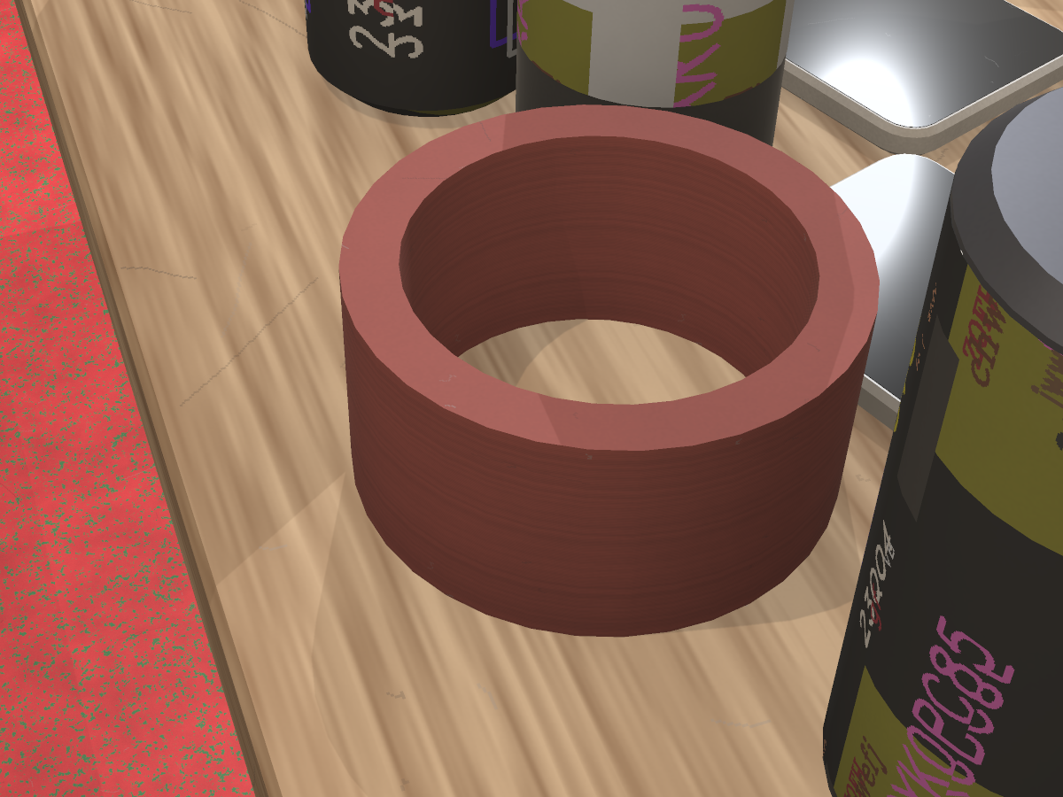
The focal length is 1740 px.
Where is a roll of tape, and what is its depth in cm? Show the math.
Position in the image: (585, 474)
Edges: (343, 327), (855, 412)
Size in pixels = √((855 - 343)² + (412 - 327)²) = 519 px
Physical size ≈ 9.2 cm
Depth = focal length × physical size / size in pixels = 1740 × 9.2 / 519 = 30.8 cm
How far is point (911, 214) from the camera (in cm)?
39.2
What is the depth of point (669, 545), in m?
0.298
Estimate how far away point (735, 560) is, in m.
0.308
